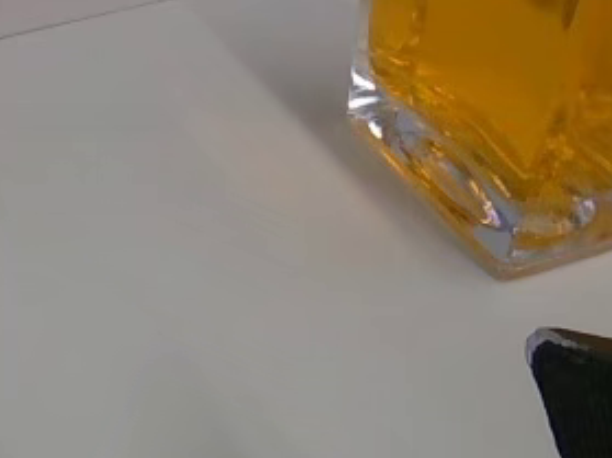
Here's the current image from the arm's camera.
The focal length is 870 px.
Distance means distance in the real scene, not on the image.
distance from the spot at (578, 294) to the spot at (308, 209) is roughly 76 millimetres
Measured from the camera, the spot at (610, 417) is 89 millimetres away.
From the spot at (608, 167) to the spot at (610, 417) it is 150 millimetres.
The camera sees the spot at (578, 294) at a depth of 236 millimetres.
